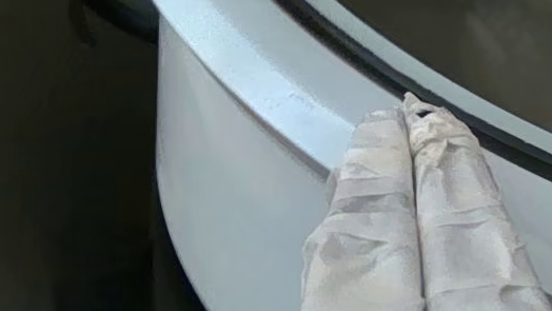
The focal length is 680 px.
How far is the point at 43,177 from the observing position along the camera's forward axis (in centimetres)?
27.2

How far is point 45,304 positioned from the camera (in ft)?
0.761

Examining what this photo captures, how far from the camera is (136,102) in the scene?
31.1 cm

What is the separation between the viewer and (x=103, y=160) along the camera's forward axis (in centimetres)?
28.2

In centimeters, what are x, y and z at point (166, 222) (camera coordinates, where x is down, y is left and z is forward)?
(2.4, 3.8, 24.6)

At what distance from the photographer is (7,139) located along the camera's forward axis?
0.939 ft

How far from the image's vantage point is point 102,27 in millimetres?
351

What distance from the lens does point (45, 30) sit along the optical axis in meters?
0.344

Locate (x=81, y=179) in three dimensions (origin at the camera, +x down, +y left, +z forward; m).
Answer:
(0.009, 0.074, 0.274)

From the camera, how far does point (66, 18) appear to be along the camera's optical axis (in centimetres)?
35.2

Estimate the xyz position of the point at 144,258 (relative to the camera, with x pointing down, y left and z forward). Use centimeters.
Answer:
(3.7, 4.6, 24.8)

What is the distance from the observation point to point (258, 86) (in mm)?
141
